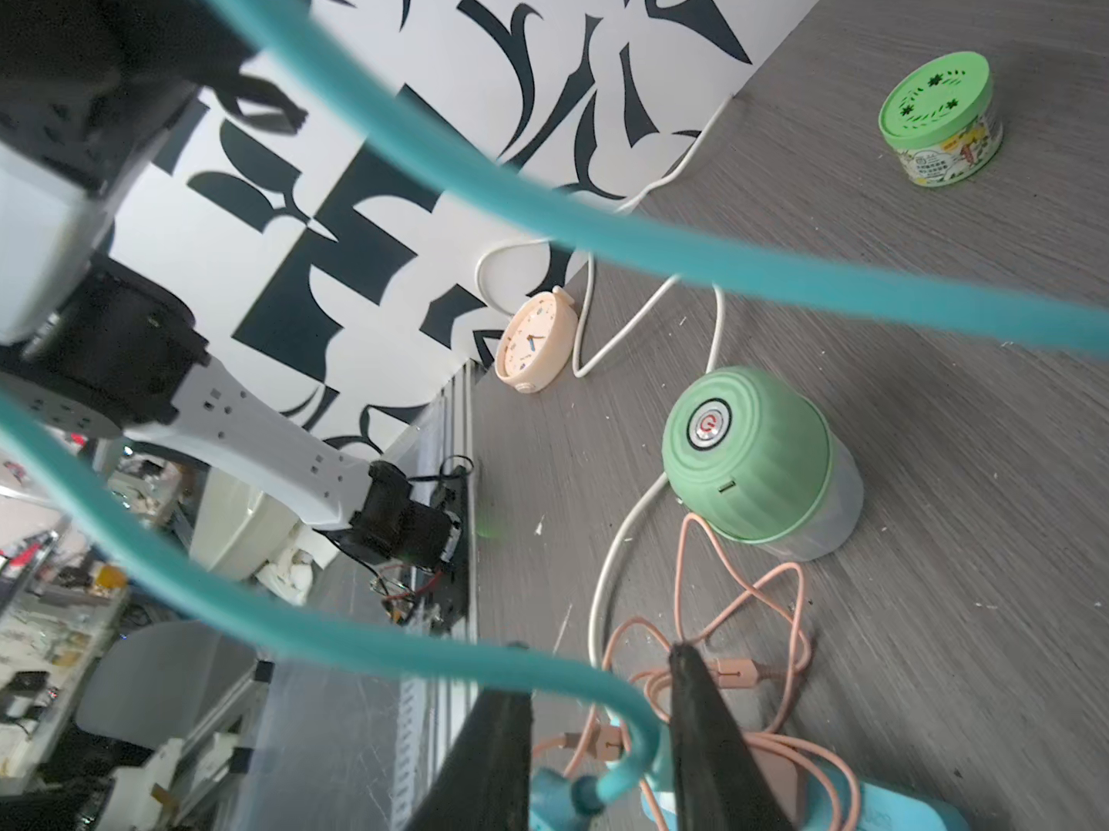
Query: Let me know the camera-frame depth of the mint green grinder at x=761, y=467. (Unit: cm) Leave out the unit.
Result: 25.6
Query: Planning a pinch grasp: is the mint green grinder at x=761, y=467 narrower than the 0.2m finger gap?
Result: Yes.
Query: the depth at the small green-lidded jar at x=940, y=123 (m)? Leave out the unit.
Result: 0.342
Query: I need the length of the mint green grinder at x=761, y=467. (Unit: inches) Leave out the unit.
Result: 4.9
